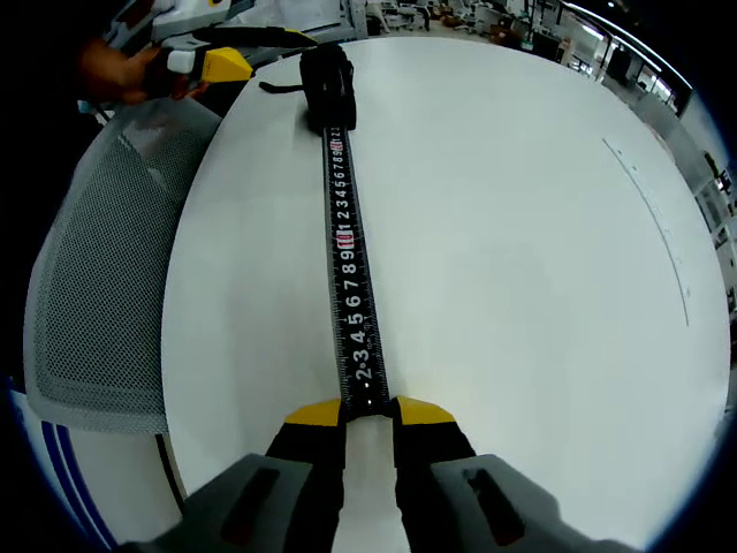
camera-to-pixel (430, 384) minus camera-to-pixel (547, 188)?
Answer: -3.5 cm
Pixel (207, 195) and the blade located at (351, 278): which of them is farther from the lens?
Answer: pixel (207, 195)
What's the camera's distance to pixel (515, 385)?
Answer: 11.9 cm
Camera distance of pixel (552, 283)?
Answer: 13.5 cm
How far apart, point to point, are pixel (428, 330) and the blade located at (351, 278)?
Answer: 5.3 cm
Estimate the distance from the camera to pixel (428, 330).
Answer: 13.6 cm
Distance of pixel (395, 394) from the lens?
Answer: 12.6 cm
